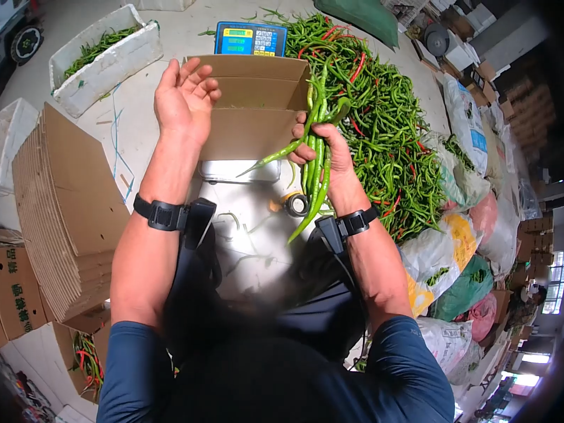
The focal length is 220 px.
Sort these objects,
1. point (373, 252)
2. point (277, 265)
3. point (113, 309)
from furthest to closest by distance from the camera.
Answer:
point (277, 265) > point (373, 252) > point (113, 309)

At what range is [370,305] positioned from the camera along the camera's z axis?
1.162 feet

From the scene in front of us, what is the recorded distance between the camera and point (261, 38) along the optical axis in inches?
21.74

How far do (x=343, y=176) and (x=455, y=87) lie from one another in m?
1.965

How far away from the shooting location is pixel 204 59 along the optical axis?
25.54 inches

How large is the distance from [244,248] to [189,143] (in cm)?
63.7

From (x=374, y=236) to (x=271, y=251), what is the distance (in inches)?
21.36

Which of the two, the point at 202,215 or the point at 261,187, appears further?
the point at 261,187

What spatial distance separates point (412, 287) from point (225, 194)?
33.25 inches

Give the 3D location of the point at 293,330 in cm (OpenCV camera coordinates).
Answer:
(3.0, 27.5, 44.7)

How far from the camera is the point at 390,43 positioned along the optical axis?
1.225 m

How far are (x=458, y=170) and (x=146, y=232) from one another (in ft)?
4.423

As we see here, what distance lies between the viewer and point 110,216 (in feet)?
1.770

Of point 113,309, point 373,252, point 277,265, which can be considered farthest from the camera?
point 277,265

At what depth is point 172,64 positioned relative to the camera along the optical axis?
20.9 centimetres

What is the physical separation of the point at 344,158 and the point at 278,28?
57.9 cm

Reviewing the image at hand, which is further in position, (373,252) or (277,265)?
(277,265)

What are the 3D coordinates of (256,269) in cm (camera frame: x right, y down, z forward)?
(-9.8, 23.2, 84.2)

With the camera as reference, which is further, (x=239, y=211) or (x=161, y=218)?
(x=239, y=211)

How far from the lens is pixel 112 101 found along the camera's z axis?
71.7 centimetres

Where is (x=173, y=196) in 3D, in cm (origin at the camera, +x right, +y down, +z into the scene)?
(-13.7, -1.8, 24.8)

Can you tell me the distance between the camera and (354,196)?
0.359 m

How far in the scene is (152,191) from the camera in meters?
0.232
